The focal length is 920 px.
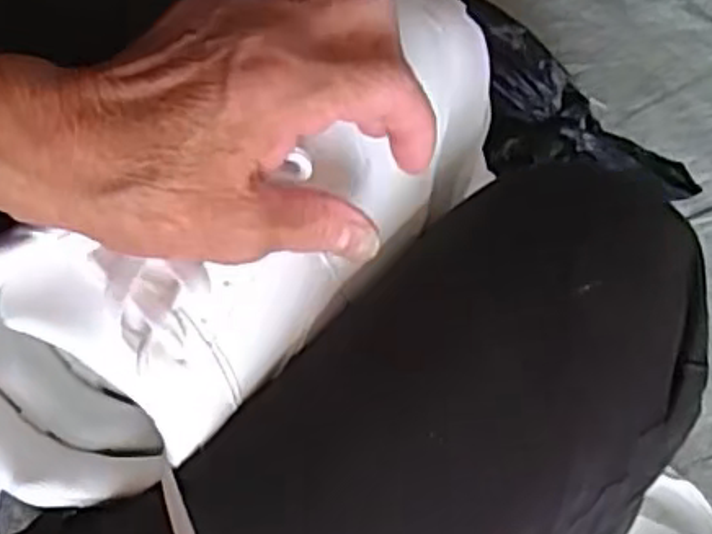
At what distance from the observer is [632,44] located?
2.892ft

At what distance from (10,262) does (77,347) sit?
3.7cm

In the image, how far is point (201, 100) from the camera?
27.1cm

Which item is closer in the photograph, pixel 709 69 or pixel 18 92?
pixel 18 92

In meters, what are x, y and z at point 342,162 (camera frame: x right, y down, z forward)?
(-0.005, -0.039, 0.340)

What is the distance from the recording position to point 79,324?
30.5 centimetres

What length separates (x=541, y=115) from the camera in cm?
66.1

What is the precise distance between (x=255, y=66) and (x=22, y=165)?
0.249 feet

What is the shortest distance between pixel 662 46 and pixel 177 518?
28.92 inches

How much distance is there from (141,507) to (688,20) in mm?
753

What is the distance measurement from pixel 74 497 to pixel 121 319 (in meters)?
0.065

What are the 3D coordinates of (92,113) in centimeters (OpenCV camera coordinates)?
(-8.0, -4.6, 27.5)

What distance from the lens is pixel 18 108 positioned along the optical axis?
0.273 m

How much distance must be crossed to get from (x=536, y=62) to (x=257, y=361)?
403 millimetres

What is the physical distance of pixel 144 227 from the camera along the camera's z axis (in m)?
0.278

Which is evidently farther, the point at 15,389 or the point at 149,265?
the point at 15,389

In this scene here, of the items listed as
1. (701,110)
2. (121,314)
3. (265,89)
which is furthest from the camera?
(701,110)

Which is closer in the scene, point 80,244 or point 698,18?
point 80,244

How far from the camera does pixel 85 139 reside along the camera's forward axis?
27.3 centimetres

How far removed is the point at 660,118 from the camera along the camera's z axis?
0.843m

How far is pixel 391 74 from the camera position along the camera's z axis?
0.293m

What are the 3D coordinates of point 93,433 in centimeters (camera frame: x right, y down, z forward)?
(-9.6, 6.1, 33.5)

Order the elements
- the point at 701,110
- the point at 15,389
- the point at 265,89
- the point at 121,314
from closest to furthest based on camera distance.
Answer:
the point at 265,89, the point at 121,314, the point at 15,389, the point at 701,110
